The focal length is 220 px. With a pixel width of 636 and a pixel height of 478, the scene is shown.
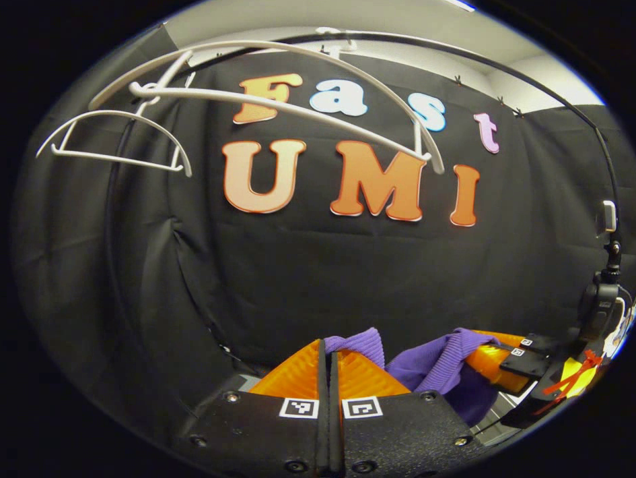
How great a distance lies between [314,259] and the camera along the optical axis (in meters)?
0.80

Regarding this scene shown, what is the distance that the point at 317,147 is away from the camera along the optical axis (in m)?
0.70

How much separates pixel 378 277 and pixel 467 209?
18.63 inches

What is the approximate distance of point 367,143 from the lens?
0.69 m

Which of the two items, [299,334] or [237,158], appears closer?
[237,158]

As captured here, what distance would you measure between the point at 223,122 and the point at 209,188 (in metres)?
0.31

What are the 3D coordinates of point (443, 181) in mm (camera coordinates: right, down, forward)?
(481, -257, 704)

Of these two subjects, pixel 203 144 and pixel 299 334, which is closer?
pixel 203 144

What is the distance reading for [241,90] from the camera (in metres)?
0.65

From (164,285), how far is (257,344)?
548 millimetres

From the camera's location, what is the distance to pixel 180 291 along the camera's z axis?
76.3 cm

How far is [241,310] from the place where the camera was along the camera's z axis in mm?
880

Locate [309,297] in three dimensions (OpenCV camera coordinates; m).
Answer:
(-0.034, 0.268, 0.839)

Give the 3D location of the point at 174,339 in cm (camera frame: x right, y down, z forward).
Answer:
(-61.4, 47.4, 66.5)

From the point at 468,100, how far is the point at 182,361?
6.272ft

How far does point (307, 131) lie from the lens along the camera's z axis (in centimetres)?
69.3

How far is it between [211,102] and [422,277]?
1217mm

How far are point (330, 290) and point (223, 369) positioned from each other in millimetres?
804

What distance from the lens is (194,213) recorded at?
76.8 cm

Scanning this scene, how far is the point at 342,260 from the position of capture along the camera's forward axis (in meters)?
0.80

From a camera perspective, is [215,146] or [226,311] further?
[226,311]
